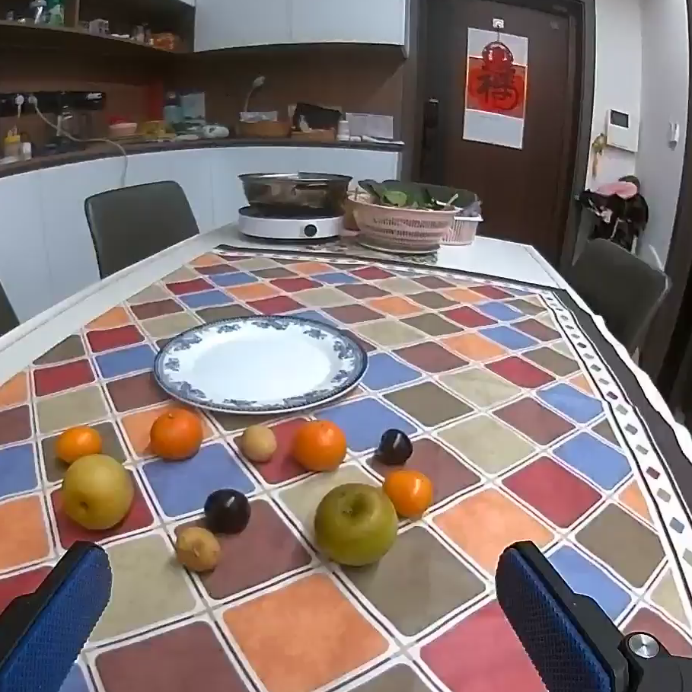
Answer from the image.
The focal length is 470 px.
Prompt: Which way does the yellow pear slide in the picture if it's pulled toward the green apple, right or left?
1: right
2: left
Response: 1

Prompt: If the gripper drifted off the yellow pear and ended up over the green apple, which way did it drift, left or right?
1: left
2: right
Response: 2

